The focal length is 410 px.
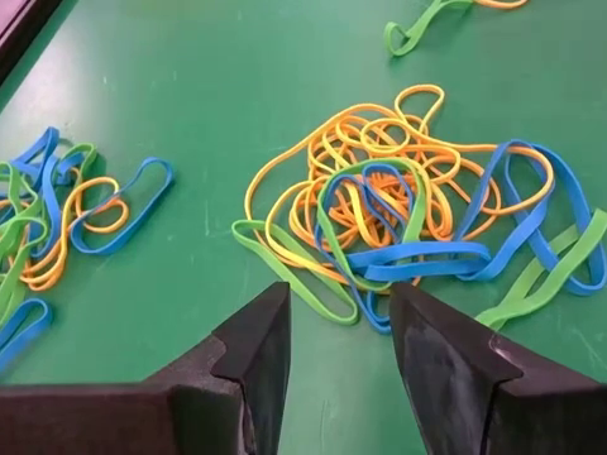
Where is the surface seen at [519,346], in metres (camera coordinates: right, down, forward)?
(0.037, 0.020, 0.069)

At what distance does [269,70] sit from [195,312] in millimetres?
175

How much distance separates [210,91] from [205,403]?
0.916 ft

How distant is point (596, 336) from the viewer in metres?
0.159

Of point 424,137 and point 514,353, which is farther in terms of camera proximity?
point 424,137

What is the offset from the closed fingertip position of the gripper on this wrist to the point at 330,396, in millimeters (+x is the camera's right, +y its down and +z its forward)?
(2, 51, 63)

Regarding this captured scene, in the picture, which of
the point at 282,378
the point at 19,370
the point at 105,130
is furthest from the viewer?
the point at 105,130

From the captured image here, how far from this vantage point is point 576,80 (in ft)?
0.722

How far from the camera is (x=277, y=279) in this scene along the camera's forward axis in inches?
8.11

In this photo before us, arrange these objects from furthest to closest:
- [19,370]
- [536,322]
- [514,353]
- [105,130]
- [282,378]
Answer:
[105,130] → [19,370] → [536,322] → [282,378] → [514,353]

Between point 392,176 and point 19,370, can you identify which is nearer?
point 392,176

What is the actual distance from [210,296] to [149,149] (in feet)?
0.406

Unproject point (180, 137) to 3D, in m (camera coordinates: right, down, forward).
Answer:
(-0.083, -0.061, 0.276)

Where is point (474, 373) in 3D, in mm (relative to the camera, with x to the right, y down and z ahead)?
(27, 23, 63)

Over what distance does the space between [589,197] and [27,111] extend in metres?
0.400

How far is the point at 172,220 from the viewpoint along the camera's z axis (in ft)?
0.793

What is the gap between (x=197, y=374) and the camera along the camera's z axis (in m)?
0.060

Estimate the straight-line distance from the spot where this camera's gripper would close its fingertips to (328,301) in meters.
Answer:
0.085

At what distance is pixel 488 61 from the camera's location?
0.242m

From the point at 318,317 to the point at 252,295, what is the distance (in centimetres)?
3.6

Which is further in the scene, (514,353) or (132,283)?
(132,283)

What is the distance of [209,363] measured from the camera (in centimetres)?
6.3

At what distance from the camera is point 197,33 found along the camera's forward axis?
330 millimetres

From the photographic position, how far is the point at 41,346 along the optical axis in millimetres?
221

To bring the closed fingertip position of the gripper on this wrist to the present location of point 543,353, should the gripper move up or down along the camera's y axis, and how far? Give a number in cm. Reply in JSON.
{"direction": "down", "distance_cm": 3.0}

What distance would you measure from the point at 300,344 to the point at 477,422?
12.9cm

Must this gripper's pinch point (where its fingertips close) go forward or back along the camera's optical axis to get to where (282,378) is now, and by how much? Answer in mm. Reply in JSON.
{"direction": "back", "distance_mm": 20}
